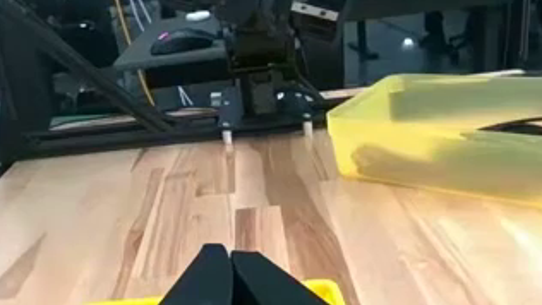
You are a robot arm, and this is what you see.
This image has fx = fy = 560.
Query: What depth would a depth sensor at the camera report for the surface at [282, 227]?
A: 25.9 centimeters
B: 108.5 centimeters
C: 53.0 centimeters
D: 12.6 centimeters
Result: C
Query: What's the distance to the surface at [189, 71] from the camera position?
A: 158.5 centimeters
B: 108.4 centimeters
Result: B
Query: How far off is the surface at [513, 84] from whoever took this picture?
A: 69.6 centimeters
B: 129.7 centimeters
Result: A
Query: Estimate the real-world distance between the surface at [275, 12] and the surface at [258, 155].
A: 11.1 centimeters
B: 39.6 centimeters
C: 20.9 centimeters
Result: C
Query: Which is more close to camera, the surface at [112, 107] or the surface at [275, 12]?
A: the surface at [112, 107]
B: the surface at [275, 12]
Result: B
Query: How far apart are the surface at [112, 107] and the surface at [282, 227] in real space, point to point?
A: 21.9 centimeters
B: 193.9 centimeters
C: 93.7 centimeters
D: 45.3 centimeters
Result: D
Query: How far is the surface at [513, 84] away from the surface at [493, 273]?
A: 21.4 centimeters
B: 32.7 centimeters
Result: B
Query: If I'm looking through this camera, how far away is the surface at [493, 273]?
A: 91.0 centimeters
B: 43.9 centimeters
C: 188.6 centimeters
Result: B
